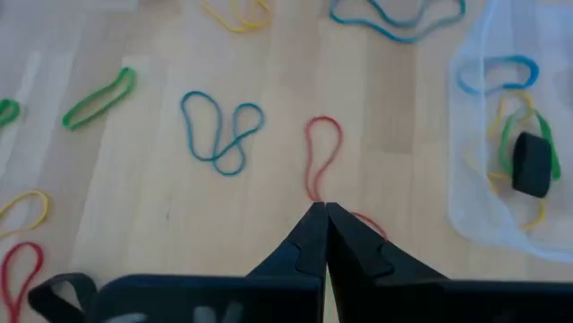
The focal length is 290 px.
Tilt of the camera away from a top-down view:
14 degrees
